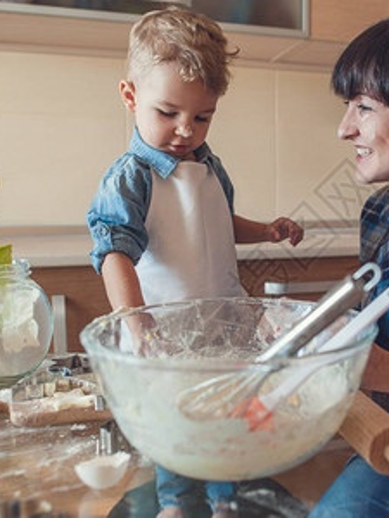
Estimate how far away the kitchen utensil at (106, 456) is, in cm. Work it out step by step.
Edge pixels: (118, 429), (82, 483)
Actual size ≈ 4.9 cm
Apparent size = sqrt((118 - 82)^2 + (483 - 429)^2) = 65 px
Focal length ≈ 580 px
Distance from the camera = focal length * actual size / apparent size = 580 * 4.9 / 65 = 43.7 cm
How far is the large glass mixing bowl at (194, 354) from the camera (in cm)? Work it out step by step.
Edge pixels: (80, 343), (372, 343)
Actual size ≈ 19.8 cm
Apparent size = 372 - 80 = 292 px
Distance from the camera = focal length * actual size / apparent size = 580 * 19.8 / 292 = 39.3 cm
